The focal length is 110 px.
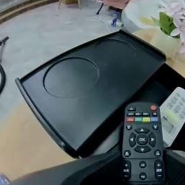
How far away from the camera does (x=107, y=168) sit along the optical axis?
72 mm

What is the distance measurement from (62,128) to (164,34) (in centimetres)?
35.8

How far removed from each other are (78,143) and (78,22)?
70.33 inches

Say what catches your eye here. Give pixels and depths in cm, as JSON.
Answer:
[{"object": "white remote", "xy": [176, 109], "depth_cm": 14.0}]

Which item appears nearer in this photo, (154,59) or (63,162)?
(63,162)

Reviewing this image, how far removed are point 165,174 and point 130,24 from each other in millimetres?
1534

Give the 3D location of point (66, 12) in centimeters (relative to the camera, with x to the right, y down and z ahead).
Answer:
(-59.7, -144.0, 185.8)

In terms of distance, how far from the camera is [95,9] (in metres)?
1.929

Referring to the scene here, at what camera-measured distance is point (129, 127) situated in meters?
0.100

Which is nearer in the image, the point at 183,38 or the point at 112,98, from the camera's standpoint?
the point at 112,98

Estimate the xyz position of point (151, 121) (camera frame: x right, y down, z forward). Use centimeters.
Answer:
(5.8, 3.0, 9.3)

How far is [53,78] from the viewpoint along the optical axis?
16.9 cm

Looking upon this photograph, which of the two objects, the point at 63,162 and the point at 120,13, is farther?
the point at 120,13

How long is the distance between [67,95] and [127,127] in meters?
0.089

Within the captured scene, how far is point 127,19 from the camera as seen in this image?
120.4 centimetres

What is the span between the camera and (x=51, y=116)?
13.5 cm

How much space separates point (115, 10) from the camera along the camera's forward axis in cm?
186.8

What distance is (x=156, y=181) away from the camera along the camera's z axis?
6.2 centimetres
